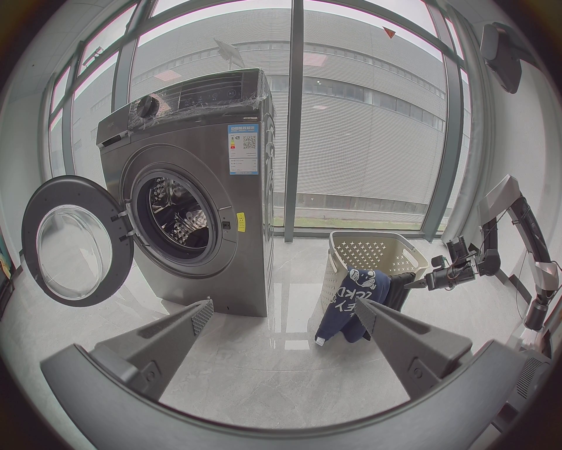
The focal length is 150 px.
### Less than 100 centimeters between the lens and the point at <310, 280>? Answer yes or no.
yes

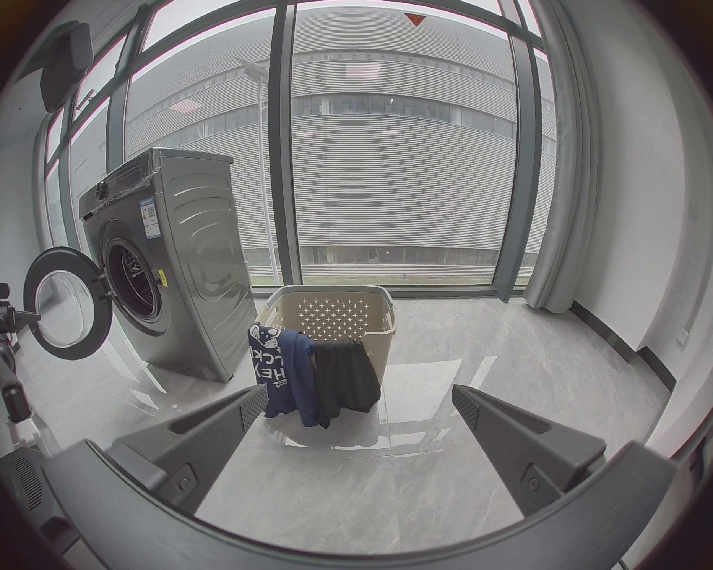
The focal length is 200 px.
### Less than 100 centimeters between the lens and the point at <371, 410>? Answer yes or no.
yes

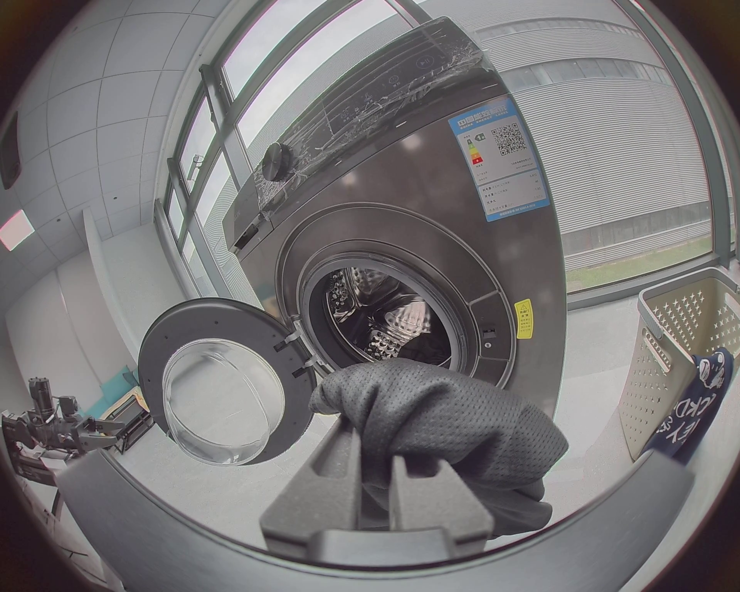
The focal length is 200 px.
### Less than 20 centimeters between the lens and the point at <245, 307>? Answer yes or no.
no

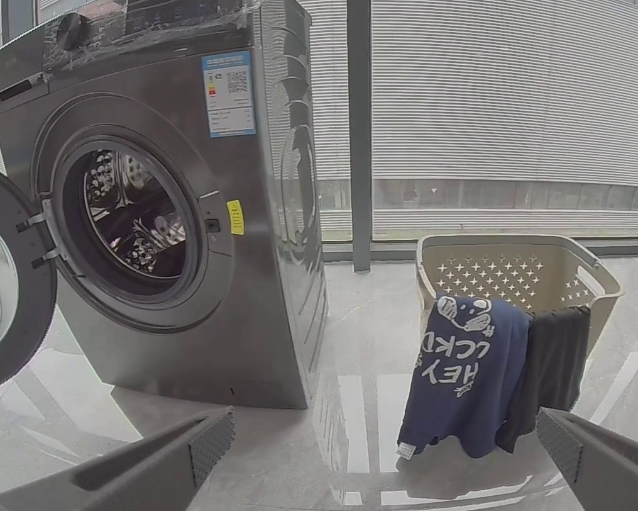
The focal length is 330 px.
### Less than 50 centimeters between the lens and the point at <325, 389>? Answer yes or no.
no

